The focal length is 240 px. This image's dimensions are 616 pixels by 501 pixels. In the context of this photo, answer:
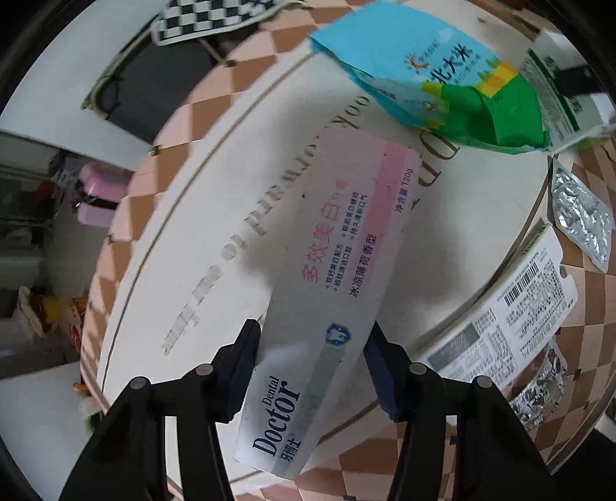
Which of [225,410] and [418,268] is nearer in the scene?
[225,410]

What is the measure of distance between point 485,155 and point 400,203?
0.091 meters

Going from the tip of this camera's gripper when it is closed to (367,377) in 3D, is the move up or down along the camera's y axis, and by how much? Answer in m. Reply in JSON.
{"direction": "down", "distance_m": 0.035}

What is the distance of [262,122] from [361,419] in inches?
8.49

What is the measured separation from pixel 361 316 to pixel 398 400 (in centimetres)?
3.7

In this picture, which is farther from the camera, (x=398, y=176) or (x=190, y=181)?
(x=190, y=181)

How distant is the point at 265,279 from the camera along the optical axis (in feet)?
0.473

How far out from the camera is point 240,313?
5.87 inches

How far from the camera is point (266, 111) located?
0.144m

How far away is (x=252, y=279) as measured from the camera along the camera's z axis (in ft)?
0.480

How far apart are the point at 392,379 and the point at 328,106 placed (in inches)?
6.25

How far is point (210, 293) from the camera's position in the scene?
0.155 m

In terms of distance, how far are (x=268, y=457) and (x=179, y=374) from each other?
10.9 centimetres

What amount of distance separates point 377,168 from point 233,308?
122 millimetres

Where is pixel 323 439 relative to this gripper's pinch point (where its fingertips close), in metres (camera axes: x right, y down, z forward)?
(0.011, 0.095, 0.006)

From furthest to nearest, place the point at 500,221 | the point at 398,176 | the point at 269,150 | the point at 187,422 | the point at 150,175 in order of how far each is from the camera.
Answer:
the point at 150,175, the point at 269,150, the point at 500,221, the point at 398,176, the point at 187,422

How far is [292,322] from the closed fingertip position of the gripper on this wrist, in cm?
3.6

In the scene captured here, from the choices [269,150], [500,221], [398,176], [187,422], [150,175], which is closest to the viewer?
[187,422]

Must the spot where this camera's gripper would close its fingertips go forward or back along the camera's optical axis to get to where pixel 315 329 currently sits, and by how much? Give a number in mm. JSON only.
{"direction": "back", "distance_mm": 35}

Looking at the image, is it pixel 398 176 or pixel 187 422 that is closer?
pixel 187 422

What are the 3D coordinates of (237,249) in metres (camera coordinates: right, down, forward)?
(-0.047, -0.008, 0.149)

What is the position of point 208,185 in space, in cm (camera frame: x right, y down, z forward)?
(-7.4, -5.6, 15.5)

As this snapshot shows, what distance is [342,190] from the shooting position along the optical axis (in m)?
0.089

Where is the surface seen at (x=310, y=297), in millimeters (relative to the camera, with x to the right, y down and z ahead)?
(0, 14, 95)

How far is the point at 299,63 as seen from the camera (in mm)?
138

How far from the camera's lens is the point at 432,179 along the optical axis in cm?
11.8

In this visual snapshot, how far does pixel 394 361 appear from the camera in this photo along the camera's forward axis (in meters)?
0.082
